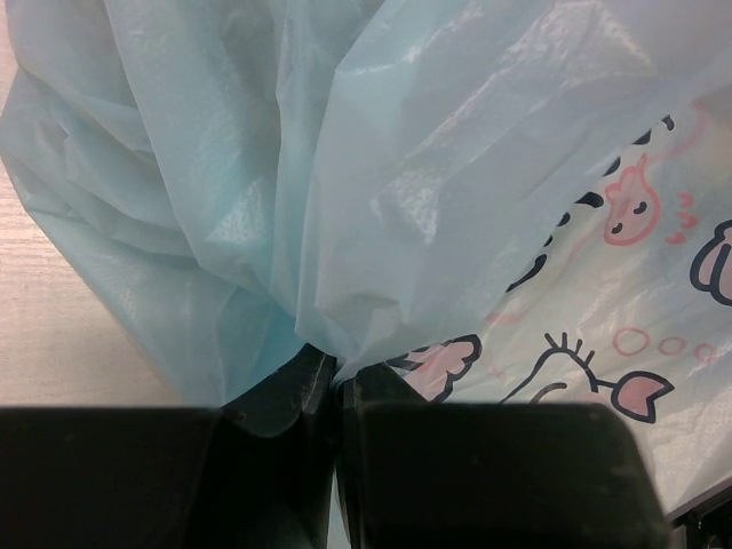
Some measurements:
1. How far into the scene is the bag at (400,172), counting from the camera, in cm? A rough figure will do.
about 13 cm
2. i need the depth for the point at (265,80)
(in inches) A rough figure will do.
about 6 in
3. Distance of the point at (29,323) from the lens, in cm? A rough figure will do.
about 15 cm
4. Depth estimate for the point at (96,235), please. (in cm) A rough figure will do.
about 16 cm
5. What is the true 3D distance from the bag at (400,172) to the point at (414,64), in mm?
about 32 mm
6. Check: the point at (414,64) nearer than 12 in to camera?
yep
